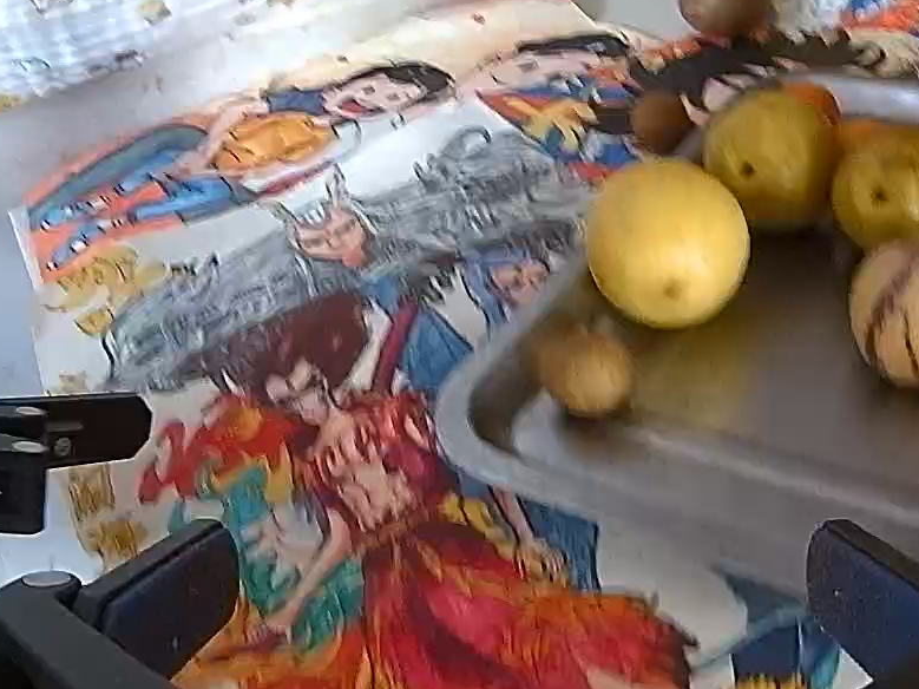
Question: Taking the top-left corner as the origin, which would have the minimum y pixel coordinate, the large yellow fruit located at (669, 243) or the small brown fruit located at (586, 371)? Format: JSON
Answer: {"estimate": "the large yellow fruit"}

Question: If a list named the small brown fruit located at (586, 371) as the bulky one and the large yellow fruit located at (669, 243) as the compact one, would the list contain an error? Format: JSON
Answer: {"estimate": "yes"}

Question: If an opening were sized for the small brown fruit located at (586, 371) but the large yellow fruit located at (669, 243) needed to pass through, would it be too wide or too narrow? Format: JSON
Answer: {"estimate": "too narrow"}

